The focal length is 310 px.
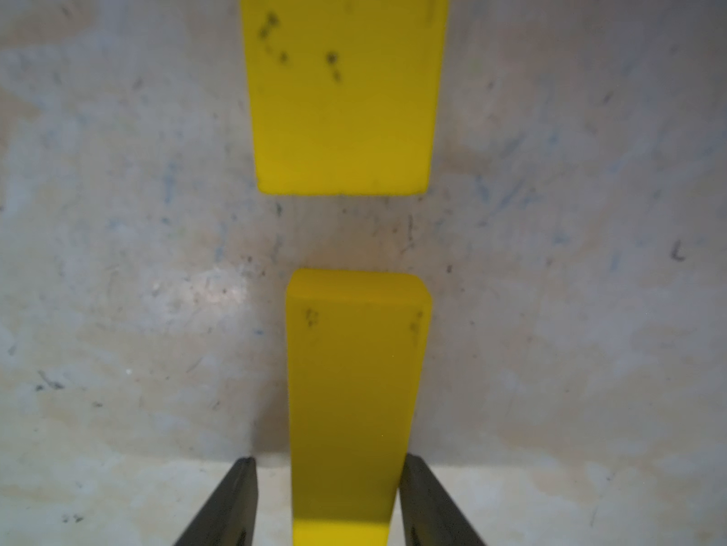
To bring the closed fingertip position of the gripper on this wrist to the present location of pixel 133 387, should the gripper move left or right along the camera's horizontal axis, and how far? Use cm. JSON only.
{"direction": "left", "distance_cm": 5.6}

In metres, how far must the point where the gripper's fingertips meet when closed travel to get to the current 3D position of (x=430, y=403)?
0.034

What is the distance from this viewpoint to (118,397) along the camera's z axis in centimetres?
8.1

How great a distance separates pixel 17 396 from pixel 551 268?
14.8 cm

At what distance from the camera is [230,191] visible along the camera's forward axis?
0.205ft

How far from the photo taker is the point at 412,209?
0.222ft

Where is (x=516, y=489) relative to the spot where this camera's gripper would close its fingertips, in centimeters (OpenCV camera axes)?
(6.0, 1.5, 1.4)

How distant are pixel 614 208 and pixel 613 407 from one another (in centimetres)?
5.7

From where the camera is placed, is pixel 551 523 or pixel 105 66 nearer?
pixel 105 66

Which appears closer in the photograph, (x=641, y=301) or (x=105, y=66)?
(x=105, y=66)

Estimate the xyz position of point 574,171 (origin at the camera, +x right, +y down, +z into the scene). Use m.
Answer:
(0.042, -0.019, 0.068)

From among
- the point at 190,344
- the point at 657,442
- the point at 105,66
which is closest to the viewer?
the point at 105,66

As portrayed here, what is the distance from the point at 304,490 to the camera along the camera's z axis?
0.253 feet

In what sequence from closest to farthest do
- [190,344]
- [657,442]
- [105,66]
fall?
[105,66], [190,344], [657,442]

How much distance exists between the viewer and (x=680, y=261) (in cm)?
7.8

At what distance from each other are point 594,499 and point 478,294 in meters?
0.091

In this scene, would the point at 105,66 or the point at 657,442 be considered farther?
the point at 657,442

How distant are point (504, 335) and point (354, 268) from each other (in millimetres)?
43

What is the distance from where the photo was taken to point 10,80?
51mm

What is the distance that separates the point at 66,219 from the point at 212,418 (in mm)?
61

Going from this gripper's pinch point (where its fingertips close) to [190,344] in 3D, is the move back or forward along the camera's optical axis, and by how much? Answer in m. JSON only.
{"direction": "back", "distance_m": 0.017}

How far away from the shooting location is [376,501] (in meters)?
0.081

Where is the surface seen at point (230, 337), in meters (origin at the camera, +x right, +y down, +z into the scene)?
(-0.035, 0.016, 0.076)

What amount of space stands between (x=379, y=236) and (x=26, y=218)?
0.259 feet

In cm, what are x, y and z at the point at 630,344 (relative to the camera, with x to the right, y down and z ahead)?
(6.8, 1.7, 8.7)

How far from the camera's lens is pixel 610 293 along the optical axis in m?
0.080

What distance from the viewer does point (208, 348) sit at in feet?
0.252
